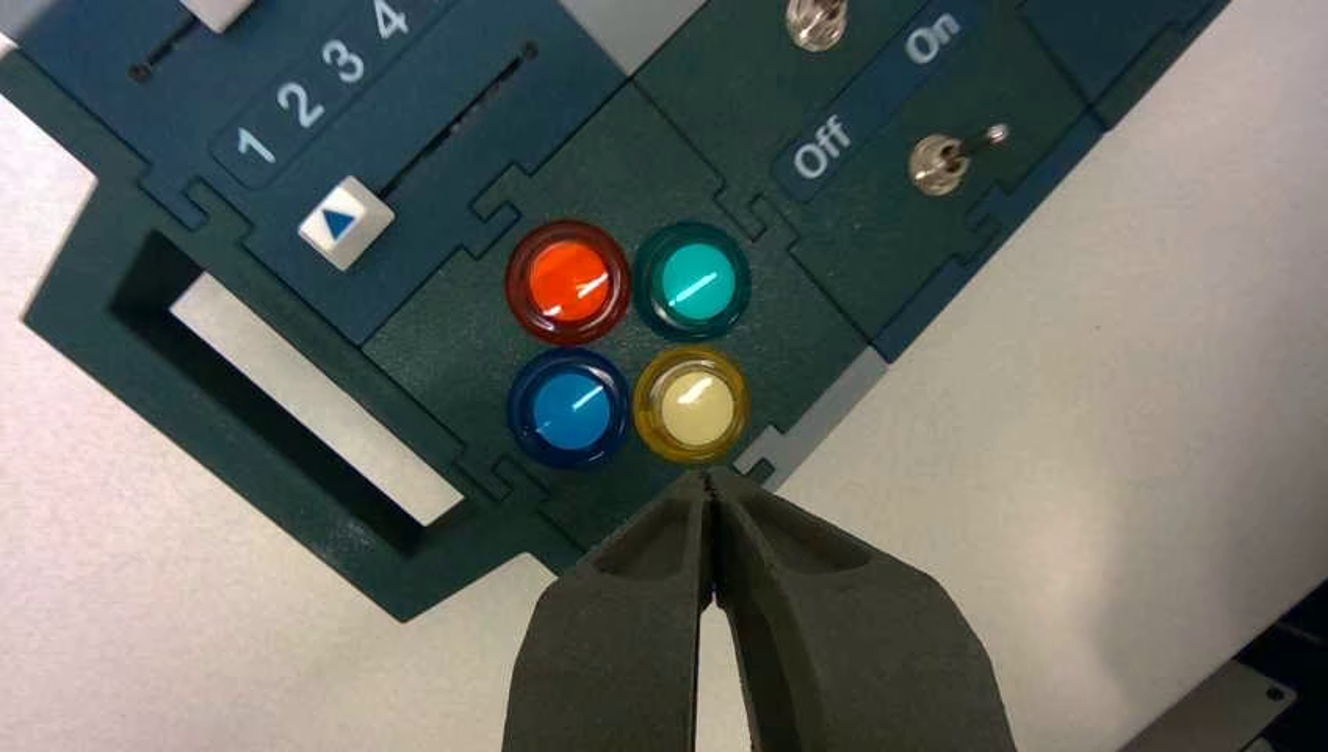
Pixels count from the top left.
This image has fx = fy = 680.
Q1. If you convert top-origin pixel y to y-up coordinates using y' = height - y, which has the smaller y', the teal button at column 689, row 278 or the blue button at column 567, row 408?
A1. The blue button.

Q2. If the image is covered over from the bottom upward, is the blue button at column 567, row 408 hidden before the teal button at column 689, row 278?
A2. Yes.

